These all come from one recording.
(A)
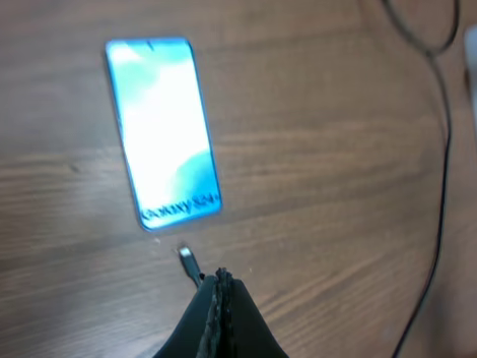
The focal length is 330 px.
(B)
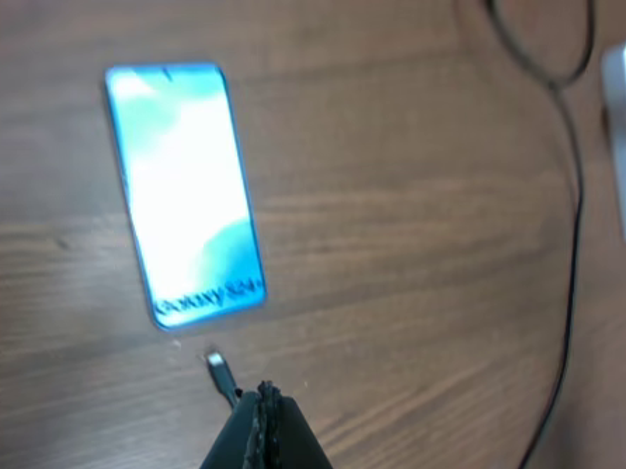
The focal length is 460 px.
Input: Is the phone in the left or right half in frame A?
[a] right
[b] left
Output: b
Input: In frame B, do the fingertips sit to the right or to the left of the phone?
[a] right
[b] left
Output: a
